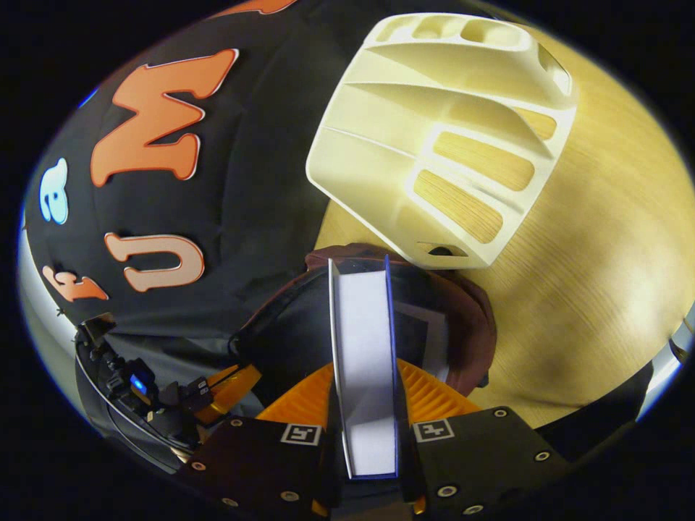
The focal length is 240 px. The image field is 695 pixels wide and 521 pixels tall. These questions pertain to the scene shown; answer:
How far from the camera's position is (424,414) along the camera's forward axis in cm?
7.1

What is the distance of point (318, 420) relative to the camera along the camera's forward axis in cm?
7.4

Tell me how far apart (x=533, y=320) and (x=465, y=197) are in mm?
204

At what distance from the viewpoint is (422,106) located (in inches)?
10.33

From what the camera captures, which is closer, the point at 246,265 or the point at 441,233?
the point at 441,233

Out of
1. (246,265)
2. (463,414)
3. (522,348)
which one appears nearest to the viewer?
(463,414)

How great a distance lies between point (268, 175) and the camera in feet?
1.60

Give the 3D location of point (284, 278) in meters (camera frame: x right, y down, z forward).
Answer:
(-0.199, 0.063, 0.718)

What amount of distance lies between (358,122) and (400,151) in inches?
3.36

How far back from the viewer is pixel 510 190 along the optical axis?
227 millimetres

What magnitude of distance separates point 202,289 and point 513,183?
2.449ft

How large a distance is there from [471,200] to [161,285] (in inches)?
29.37

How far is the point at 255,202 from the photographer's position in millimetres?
523

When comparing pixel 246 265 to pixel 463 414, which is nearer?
pixel 463 414

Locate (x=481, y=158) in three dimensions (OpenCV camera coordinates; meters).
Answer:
(0.181, -0.161, 0.250)

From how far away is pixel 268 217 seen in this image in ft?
1.89

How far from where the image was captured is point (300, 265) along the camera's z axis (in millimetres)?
733

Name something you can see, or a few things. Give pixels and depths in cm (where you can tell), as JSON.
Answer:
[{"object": "schoolbag", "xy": [476, 325]}, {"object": "bookshelf", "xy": [444, 137], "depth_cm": 29.3}]
